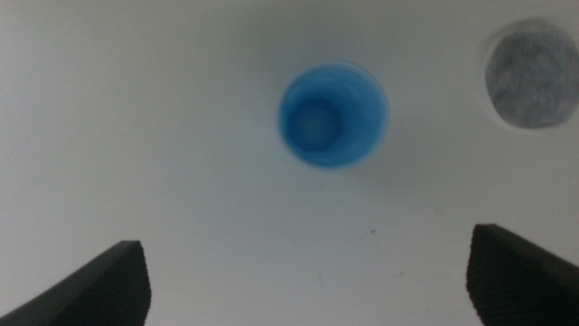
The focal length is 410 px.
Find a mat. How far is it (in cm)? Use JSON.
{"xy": [533, 74], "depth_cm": 33.5}
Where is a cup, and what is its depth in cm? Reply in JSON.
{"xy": [332, 115], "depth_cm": 32.8}
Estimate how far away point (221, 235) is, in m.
0.33
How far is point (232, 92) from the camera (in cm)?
32.2
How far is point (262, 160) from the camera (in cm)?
32.5
